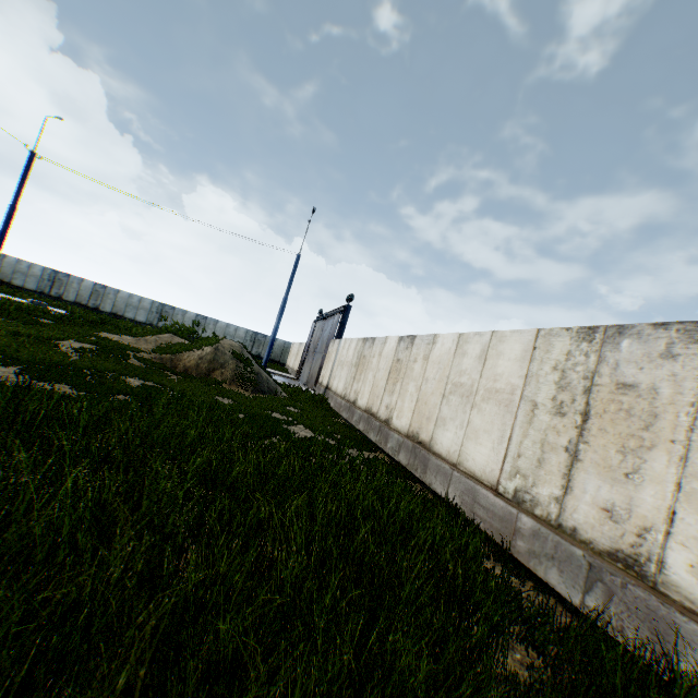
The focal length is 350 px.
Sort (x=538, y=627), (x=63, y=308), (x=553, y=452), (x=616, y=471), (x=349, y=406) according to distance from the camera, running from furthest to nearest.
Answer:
1. (x=63, y=308)
2. (x=349, y=406)
3. (x=553, y=452)
4. (x=616, y=471)
5. (x=538, y=627)

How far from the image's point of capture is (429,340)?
9938 millimetres

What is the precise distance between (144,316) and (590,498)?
1775 inches

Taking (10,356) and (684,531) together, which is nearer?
(684,531)

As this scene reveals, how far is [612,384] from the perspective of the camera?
468 centimetres

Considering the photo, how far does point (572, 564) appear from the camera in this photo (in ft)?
14.5

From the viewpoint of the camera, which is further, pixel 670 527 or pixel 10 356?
pixel 10 356

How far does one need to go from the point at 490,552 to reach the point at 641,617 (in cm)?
186

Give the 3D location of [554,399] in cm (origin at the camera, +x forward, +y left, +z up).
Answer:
(545, -321, -79)

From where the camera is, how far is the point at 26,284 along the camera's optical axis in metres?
37.3

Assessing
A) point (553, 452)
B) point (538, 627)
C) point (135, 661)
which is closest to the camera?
point (135, 661)

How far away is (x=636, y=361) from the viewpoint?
448 cm

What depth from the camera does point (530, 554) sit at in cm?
501

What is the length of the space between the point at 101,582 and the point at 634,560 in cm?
509

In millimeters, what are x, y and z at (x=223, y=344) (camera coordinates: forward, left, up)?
(15656, 5651, 220)

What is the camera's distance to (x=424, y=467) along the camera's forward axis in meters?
8.18

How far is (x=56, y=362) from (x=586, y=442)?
35.4 feet

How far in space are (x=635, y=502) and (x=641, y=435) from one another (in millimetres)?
770

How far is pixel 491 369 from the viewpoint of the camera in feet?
23.2

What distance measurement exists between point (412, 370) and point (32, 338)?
35.1 ft

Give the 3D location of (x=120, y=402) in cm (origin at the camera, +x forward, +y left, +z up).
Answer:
(738, 483, -114)

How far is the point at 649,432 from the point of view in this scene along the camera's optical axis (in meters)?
4.10

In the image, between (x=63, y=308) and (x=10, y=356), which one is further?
(x=63, y=308)
